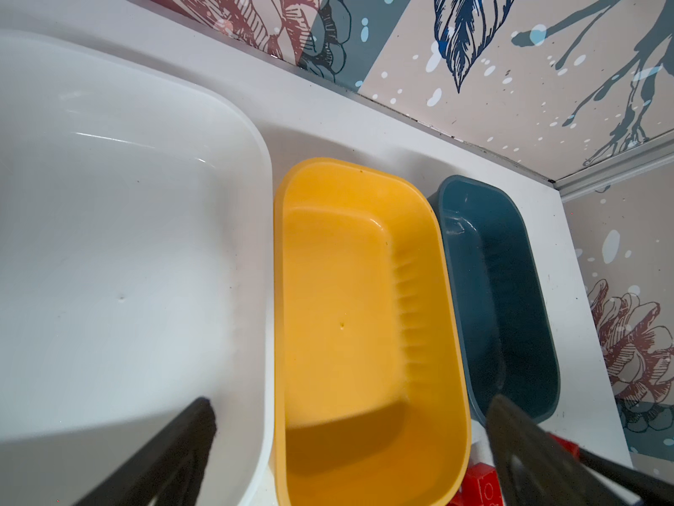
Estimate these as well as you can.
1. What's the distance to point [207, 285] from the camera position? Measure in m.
Looks like 0.219 m.
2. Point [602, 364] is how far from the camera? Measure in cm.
About 50.4 cm from the camera.
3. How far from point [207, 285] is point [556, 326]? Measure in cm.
It comes to 53.3 cm.
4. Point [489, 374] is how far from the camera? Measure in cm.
Looks like 34.8 cm.
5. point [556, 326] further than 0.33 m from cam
Yes
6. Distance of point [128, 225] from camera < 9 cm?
No
